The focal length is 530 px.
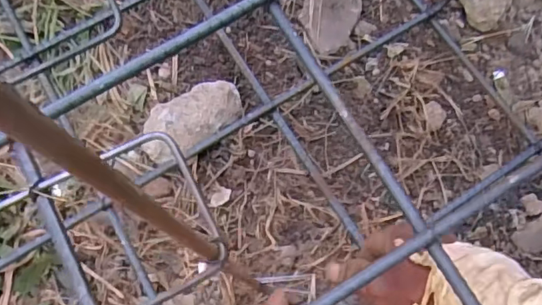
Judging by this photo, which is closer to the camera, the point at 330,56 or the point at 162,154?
the point at 162,154

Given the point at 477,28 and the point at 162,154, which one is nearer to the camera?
the point at 162,154

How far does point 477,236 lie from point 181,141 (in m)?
0.313

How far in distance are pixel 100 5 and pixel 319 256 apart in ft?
1.158

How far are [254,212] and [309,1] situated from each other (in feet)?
0.787

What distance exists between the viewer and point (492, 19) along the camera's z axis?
566mm

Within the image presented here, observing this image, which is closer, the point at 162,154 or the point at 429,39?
the point at 162,154

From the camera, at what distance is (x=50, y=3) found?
58.0 centimetres

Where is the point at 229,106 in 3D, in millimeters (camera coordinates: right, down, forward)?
(-42, -47, 544)

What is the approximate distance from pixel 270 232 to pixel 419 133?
0.614ft

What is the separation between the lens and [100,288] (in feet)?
1.676

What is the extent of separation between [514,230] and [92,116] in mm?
446

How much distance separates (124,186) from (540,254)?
0.493 m

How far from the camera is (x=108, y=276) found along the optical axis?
0.513 meters

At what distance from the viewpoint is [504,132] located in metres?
0.550

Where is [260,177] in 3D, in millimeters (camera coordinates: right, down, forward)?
(-10, 26, 549)

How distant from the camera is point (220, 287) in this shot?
522 mm

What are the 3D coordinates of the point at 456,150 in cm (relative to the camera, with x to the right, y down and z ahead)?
(19.6, -0.2, 55.0)

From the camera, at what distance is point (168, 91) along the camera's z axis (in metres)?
0.573

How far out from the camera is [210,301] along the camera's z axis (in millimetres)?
516

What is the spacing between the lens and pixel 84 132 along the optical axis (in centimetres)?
54.6
